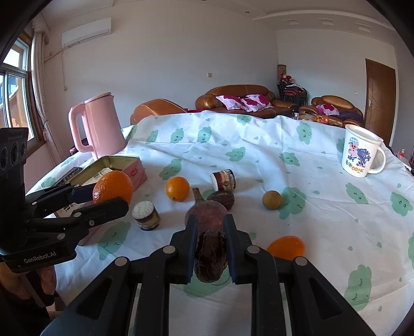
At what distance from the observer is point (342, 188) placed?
21.8 centimetres

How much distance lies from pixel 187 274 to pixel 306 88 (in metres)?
4.675

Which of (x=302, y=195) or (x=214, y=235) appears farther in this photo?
(x=302, y=195)

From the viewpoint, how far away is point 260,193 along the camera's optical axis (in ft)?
0.785

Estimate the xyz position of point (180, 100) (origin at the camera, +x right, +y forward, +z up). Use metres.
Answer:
(-0.497, 2.494, 1.343)

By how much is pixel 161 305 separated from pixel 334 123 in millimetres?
2509

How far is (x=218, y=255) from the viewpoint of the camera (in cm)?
9.6

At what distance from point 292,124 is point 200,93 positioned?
2.699 metres

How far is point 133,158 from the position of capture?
0.297 metres

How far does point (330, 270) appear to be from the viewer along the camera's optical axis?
11.2 cm

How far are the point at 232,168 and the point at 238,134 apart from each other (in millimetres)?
154

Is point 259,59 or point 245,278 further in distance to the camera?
point 259,59

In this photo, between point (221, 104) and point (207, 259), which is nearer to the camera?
point (207, 259)

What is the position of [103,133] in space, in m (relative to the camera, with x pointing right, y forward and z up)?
(-0.347, 0.424, 0.148)

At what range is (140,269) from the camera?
0.064 m

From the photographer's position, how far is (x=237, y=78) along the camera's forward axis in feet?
9.551

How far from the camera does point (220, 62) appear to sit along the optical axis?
2.540m
